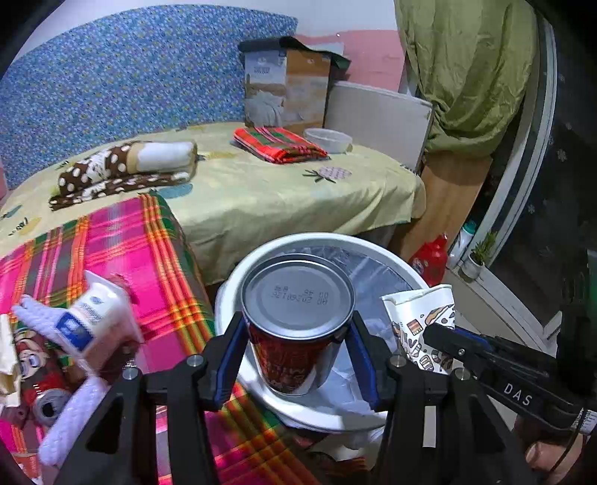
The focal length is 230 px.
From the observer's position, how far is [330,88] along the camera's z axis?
1042 mm

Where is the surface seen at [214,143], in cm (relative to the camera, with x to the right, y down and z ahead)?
(-35.5, -50.0, 87.6)

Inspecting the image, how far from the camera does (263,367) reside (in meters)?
0.11

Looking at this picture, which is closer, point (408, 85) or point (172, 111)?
point (408, 85)

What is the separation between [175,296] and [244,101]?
1333 mm

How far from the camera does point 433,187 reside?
2.863 feet

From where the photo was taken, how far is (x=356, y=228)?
72.6 cm

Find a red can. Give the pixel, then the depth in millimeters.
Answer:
[294,335], 81 millimeters

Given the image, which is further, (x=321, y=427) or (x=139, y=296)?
(x=139, y=296)

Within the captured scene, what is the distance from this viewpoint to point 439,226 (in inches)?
35.22

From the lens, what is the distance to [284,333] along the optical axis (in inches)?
3.22

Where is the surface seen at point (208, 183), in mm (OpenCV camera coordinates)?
(-231, -196, 557)

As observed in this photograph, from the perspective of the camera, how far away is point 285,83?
2.712 feet

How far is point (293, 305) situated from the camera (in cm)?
9.2

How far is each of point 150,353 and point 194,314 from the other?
0.06m

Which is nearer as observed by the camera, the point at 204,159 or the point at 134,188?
the point at 134,188

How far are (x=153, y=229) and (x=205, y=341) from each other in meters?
0.19

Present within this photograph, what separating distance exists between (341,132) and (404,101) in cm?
43.4

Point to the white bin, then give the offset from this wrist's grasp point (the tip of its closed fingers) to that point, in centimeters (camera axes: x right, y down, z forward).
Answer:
(234, 298), offset (-5.7, 0.4, 7.9)
